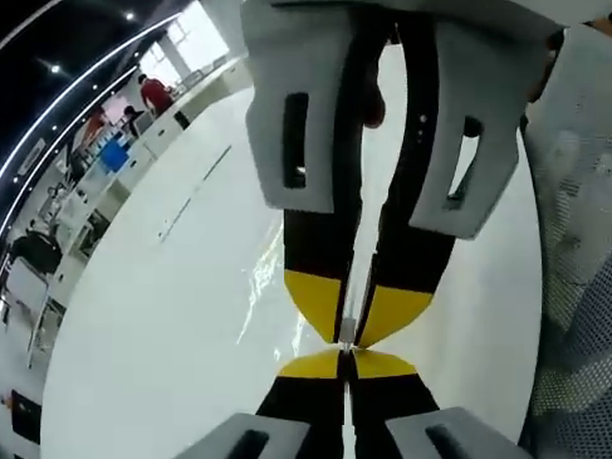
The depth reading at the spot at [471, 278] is 18.1 cm.
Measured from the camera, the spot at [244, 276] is 30.9 cm away.
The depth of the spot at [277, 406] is 6.6 cm.
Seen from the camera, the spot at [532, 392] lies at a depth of 10.6 cm.
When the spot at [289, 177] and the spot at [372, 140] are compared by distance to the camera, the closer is the spot at [289, 177].
